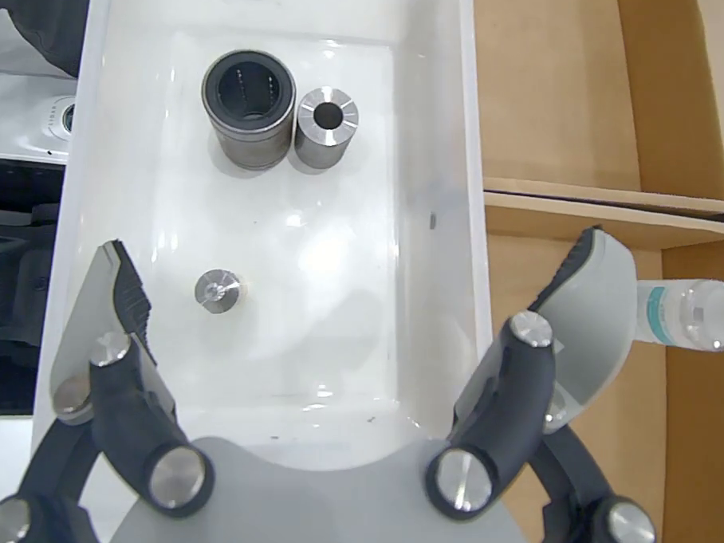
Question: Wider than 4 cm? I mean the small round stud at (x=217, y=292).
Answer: no

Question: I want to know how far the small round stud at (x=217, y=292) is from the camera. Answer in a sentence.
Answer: The small round stud at (x=217, y=292) has a depth from the camera of 211 mm.

